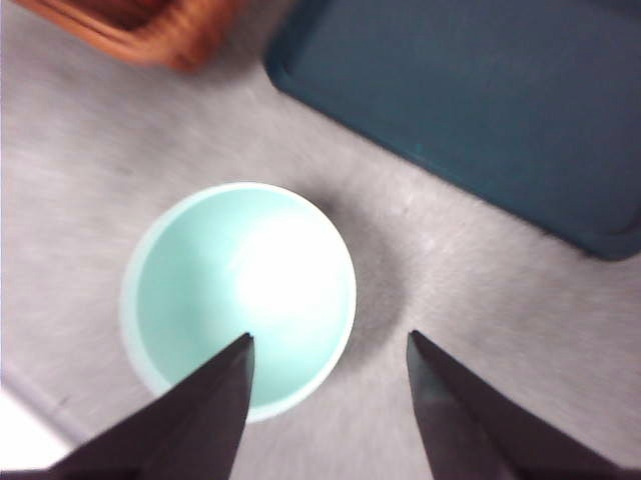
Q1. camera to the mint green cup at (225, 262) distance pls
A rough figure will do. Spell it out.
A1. Eleven inches

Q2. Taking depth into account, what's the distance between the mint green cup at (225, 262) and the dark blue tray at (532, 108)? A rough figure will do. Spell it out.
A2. Eight inches

